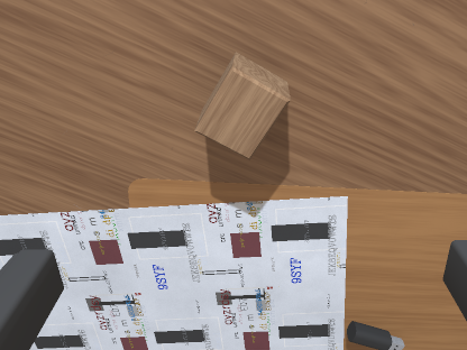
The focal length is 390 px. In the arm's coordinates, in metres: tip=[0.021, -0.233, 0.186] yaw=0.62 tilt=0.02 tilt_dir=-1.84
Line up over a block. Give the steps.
Block: pixel (243, 107)
Going straight down, the gripper lands at: (256, 121)
Offset right in the picture ≈ -0.007 m
Offset up in the picture ≈ 0.007 m
Picture right, in the arm's axes = (cos(yaw), sin(yaw)) = (cos(0.62), sin(0.62)) = (0.814, 0.581)
Picture up, in the arm's axes = (-sin(yaw), cos(yaw)) = (-0.581, 0.814)
Move = offset right × picture right + offset up × picture up = -0.007 × (0.814, 0.581) + 0.007 × (-0.581, 0.814) = (-0.010, 0.002) m
New position = tip + move = (0.021, -0.233) + (-0.010, 0.002) = (0.011, -0.231) m
Length of the move = √((-0.010)² + 0.002²) = 0.010 m
Lined up before the move (within 0.02 m)? 0.010 < 0.02, so yes
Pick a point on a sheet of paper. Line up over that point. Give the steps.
Sheet of paper: pixel (167, 295)
Going straight down, the gripper lands at: (256, 121)
Offset right in the picture ≈ -0.070 m
Offset up in the picture ≈ -0.153 m
Picture right, in the arm's axes = (cos(yaw), sin(yaw)) = (cos(0.62), sin(0.62)) = (0.814, 0.581)
Picture up, in the arm's axes = (-sin(yaw), cos(yaw)) = (-0.581, 0.814)
Move = offset right × picture right + offset up × picture up = -0.070 × (0.814, 0.581) + (-0.153) × (-0.581, 0.814) = (0.032, -0.165) m
New position = tip + move = (0.021, -0.233) + (0.032, -0.165) = (0.053, -0.398) m
Length of the move = √(0.032² + (-0.165)²) = 0.168 m
Lined up before the move (within 0.02 m)? 0.168 ≥ 0.02, so no
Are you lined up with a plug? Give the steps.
Plug: pixel (373, 338)
Going straight down, the gripper lands at: (256, 121)
Offset right in the picture ≈ 0.080 m
Offset up in the picture ≈ -0.185 m
Picture right, in the arm's axes = (cos(yaw), sin(yaw)) = (cos(0.62), sin(0.62)) = (0.814, 0.581)
Picture up, in the arm's axes = (-sin(yaw), cos(yaw)) = (-0.581, 0.814)
Move = offset right × picture right + offset up × picture up = 0.080 × (0.814, 0.581) + (-0.185) × (-0.581, 0.814) = (0.173, -0.104) m
New position = tip + move = (0.021, -0.233) + (0.173, -0.104) = (0.194, -0.337) m
Length of the move = √(0.173² + (-0.104)²) = 0.202 m
Lined up (within 0.02 m)? 0.202 ≥ 0.02, so no
